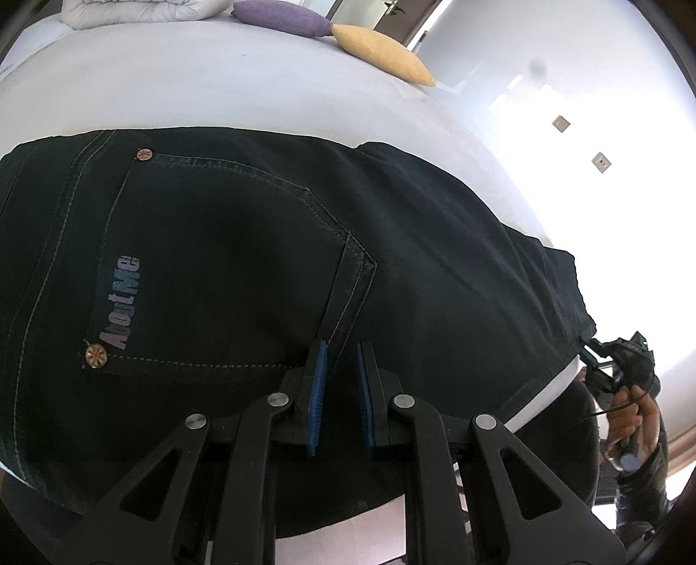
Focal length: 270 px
Can you tell how far the spot at [440, 81] is from the camera?

166.6 cm

How far is the spot at [183, 204] from where the picture was taken?

11.6 cm

camera to the spot at [412, 284] distance pls

15.5 cm

